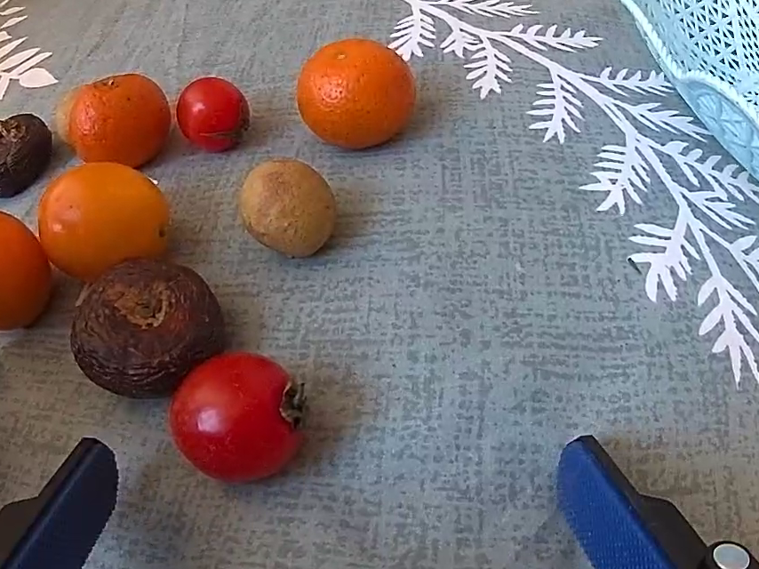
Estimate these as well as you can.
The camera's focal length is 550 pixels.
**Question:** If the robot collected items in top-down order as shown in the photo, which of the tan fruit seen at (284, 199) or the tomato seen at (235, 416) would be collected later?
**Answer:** the tomato

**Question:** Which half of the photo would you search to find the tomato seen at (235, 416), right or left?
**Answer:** left

